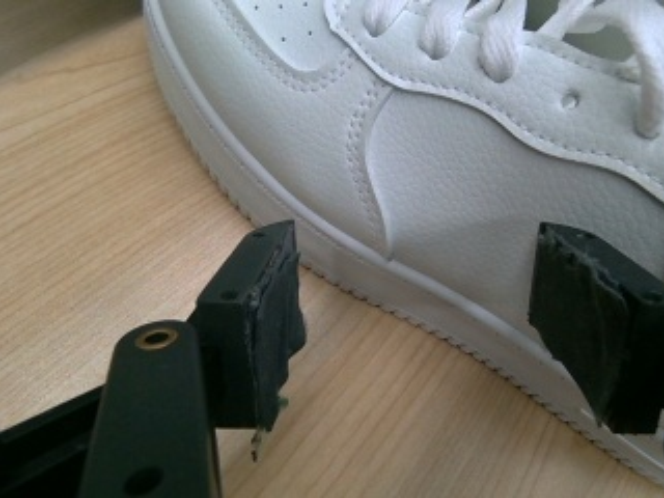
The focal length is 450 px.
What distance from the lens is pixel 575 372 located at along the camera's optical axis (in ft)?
0.267

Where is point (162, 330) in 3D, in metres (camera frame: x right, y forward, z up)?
(-0.026, 0.072, -0.013)

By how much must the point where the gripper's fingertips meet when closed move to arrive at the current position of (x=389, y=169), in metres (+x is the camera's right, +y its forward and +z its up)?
(-0.005, 0.004, 0.028)

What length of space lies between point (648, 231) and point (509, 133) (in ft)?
0.114

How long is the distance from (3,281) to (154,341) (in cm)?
9.6

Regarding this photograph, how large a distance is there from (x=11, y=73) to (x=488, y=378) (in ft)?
0.638

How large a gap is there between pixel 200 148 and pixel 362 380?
0.093 m

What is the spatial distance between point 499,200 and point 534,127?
1.7 centimetres

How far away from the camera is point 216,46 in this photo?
0.129 meters

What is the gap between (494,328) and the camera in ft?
0.367

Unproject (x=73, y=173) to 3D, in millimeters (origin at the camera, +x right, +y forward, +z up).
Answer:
(-84, 154, 25)

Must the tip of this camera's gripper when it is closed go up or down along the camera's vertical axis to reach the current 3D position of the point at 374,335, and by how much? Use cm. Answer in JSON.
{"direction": "down", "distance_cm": 2.1}

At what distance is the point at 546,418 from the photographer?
14.8 centimetres

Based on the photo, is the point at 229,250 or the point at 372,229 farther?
the point at 229,250

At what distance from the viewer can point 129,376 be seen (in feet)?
0.206

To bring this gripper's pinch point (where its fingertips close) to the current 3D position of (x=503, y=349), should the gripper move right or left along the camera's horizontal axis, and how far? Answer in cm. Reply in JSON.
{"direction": "right", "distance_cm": 2.7}

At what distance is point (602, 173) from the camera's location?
87 millimetres

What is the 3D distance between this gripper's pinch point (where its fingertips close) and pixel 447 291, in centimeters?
1.9

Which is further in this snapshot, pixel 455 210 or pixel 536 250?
pixel 455 210

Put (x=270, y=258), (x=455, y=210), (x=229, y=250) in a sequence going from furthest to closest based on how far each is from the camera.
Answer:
(x=229, y=250), (x=455, y=210), (x=270, y=258)

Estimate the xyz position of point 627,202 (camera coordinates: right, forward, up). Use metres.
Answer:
(0.059, 0.085, 0.009)

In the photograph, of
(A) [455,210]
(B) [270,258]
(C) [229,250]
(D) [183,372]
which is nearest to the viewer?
(D) [183,372]

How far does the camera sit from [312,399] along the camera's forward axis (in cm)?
13.9

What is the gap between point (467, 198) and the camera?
0.355 feet

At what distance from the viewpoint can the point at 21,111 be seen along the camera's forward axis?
0.524 feet

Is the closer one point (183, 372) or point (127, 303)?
point (183, 372)

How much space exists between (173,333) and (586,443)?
0.145m
